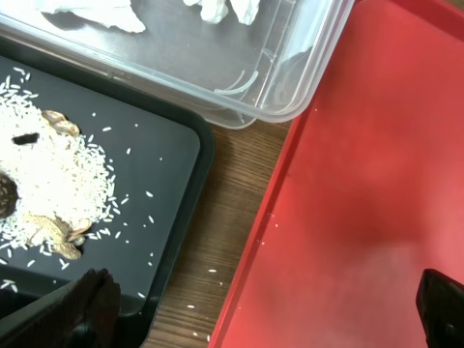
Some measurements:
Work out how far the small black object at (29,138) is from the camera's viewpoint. roughly 22.4cm
